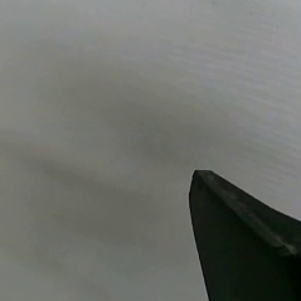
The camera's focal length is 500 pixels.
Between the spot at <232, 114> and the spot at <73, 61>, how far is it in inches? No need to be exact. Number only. 4
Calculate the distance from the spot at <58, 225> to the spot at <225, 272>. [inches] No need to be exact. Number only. 8
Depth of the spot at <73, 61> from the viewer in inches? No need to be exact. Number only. 11
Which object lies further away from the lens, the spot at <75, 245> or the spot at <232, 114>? spot at <75, 245>
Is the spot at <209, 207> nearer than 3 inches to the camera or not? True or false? False
